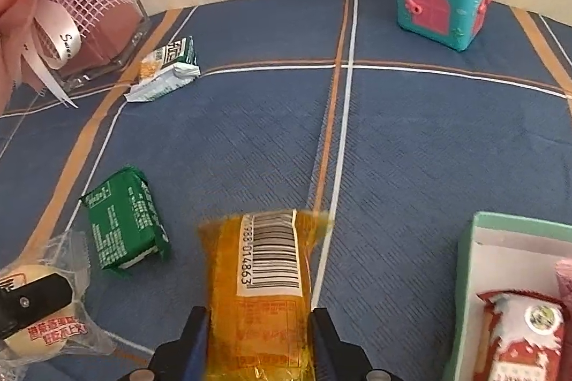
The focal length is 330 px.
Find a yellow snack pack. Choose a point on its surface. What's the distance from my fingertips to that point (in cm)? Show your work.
Where the fingertips would meet: pixel (257, 319), depth ≈ 12.9 cm
Yellow snack pack: pixel (260, 307), depth ≈ 11.8 cm
Forward = object depth − fingertip depth = 11.8 − 12.9 = -1.1 cm
Right of the fingertips ≈ 0.1 cm
Down from the fingertips ≈ -0.8 cm
Total distance = √(forward² + right² + down²) = √((-1.1)² + 0.1² + (-0.8)²) = 1.4 cm
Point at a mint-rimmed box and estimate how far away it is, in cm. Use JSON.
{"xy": [517, 227], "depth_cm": 12.6}
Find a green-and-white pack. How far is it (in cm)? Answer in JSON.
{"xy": [164, 71], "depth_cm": 24.9}
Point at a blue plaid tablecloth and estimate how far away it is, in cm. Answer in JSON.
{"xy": [437, 152], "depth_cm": 18.1}
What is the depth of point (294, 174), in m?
0.201
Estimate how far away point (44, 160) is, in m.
0.294
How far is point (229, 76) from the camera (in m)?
0.258
